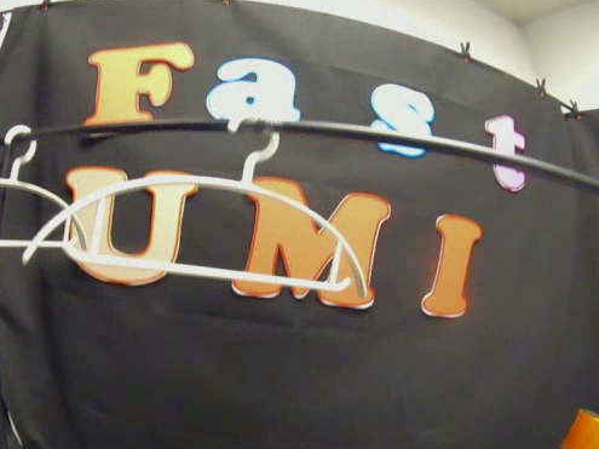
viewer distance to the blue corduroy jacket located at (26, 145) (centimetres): blue corduroy jacket not visible
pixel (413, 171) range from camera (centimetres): 97.4
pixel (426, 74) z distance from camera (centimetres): 103.1
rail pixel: (430, 142)
